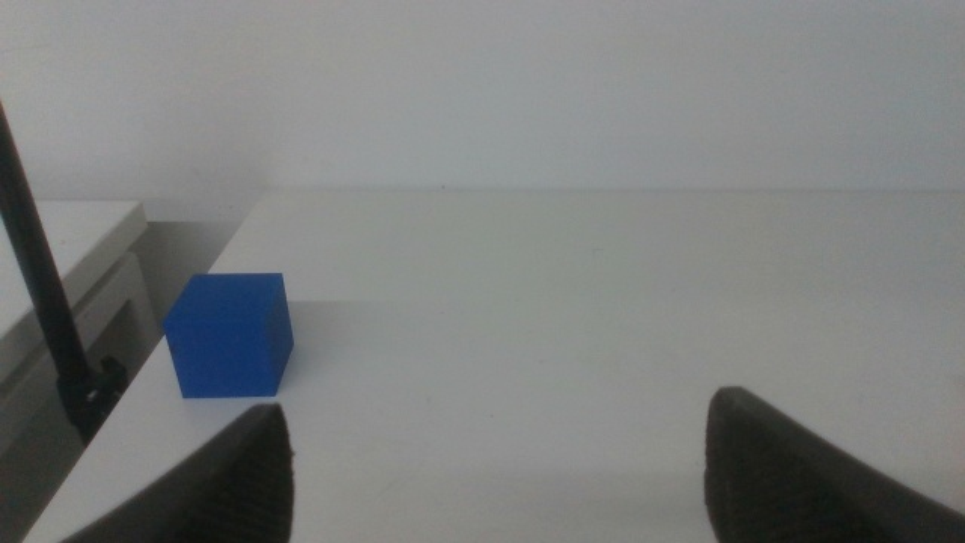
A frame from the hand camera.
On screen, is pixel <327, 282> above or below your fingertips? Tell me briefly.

In the photo, pixel <327, 282> is above the fingertips.

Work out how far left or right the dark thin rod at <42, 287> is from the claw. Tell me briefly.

Around 28.6 cm to the left.

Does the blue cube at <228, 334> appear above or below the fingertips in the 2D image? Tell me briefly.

In the 2D image, the blue cube at <228, 334> is above the fingertips.

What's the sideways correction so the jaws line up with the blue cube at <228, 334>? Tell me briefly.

Maybe 13.9 cm to the left.

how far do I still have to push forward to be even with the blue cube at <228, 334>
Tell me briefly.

Approx. 22.8 cm.

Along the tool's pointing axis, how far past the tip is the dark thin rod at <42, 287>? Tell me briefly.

I'd say 31.1 cm.

